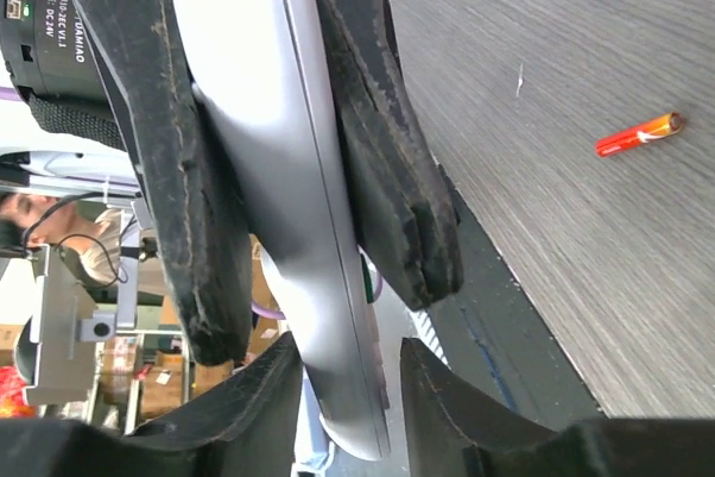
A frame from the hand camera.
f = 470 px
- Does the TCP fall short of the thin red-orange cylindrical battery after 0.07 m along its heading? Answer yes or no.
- yes
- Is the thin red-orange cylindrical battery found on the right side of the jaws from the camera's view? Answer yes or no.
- yes
